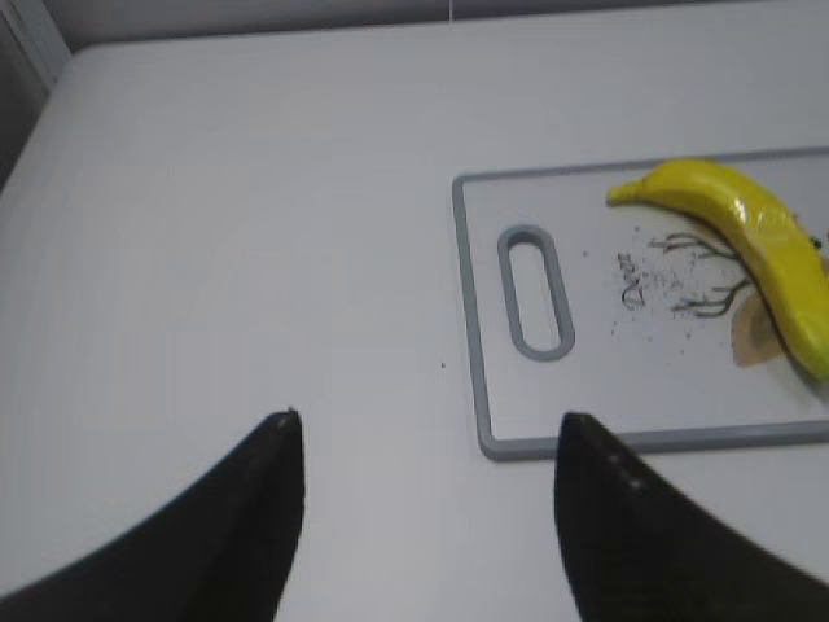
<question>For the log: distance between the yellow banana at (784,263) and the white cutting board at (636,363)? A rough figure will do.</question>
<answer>Approx. 11 centimeters.</answer>
